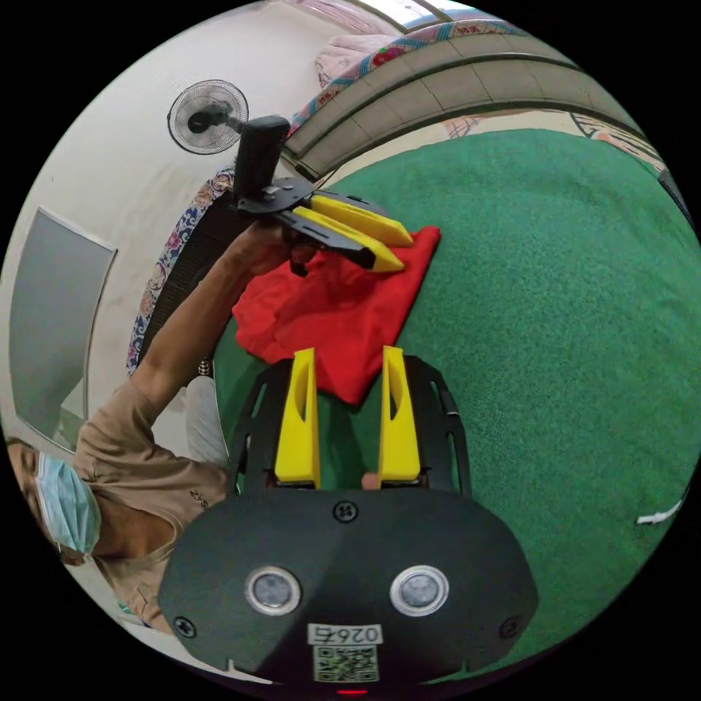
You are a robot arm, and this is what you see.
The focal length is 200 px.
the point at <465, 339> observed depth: 5.9 inches
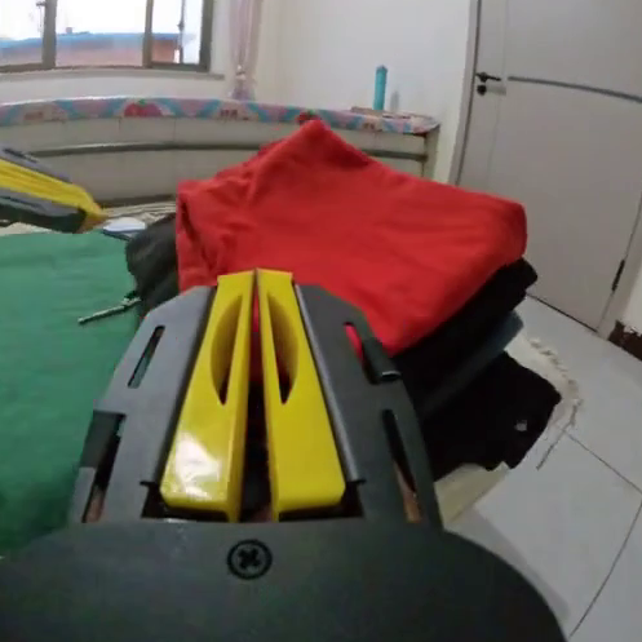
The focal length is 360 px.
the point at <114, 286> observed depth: 24.2 inches
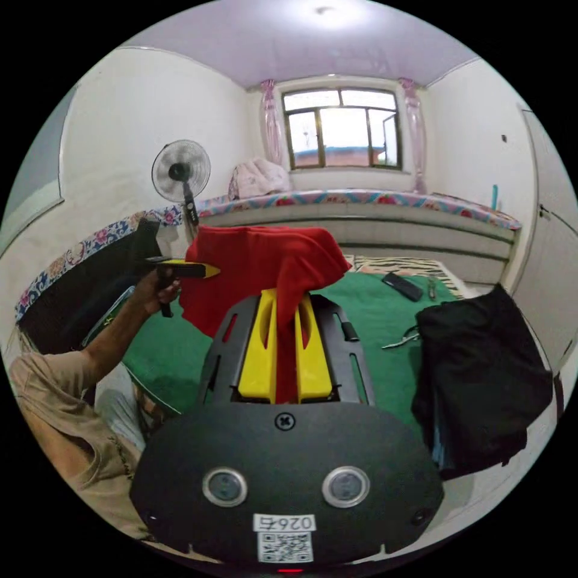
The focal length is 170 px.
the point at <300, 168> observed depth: 116.6 inches
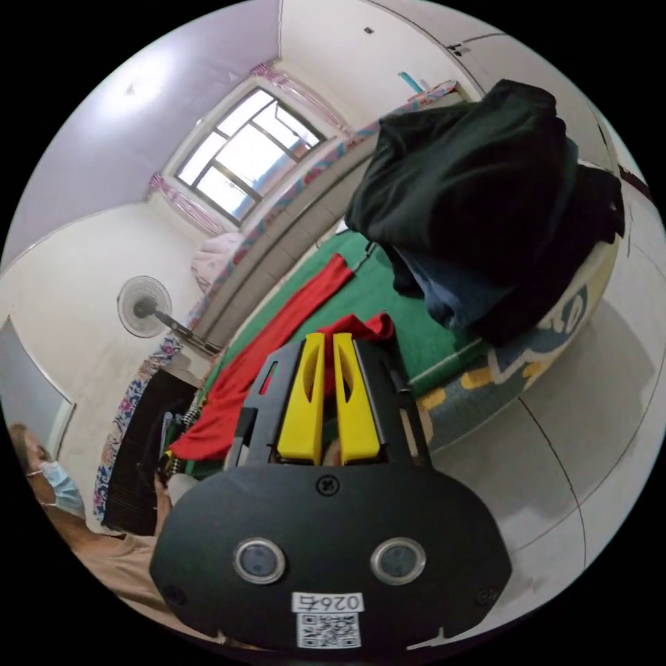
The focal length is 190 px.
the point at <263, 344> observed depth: 28.1 inches
